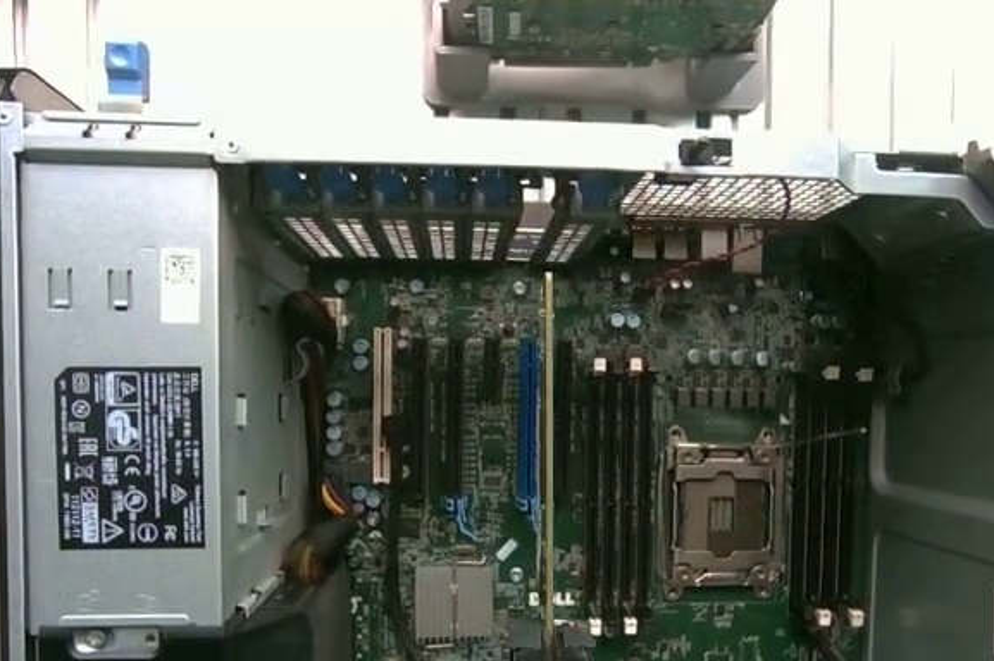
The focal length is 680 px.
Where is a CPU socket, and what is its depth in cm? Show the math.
Location: (722, 491)
Endpoints: (723, 586), (725, 447)
Span in pixels = √((725 - 723)² + (586 - 447)²) = 139 px
Physical span ≈ 8.2 cm
Depth = focal length · physical span / span in pixels = 680 · 8.2 / 139 = 40.1 cm
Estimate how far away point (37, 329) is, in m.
0.231
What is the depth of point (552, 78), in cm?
39.8
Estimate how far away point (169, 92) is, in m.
0.386
